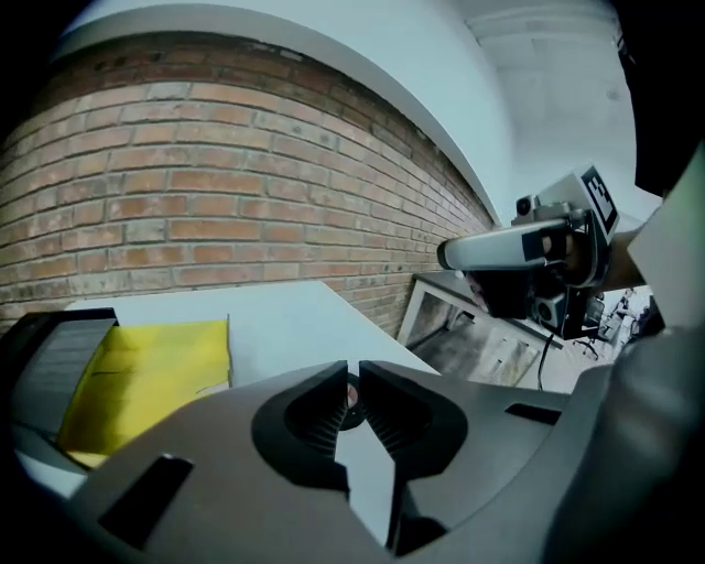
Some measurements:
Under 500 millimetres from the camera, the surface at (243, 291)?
Yes
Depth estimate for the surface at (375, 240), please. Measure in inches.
Roughly 25.7 inches.
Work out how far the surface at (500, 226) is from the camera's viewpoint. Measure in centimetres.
The depth is 176.0 centimetres.
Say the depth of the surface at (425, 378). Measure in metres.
The depth is 0.073 metres.
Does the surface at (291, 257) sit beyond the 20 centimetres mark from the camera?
Yes
